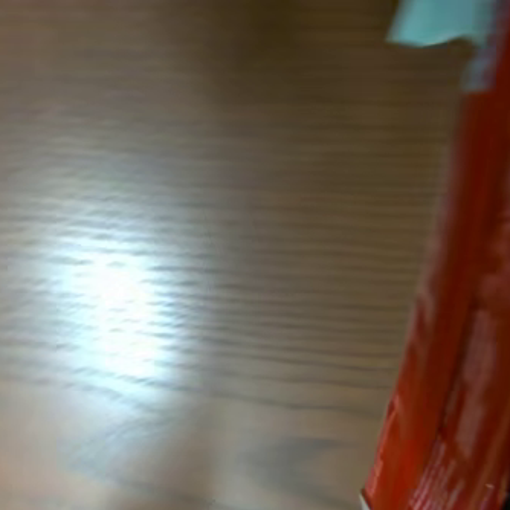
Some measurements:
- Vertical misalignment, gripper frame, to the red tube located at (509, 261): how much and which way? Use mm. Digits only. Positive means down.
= -42
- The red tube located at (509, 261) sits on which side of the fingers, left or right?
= right
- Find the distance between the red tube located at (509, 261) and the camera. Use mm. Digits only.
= 73
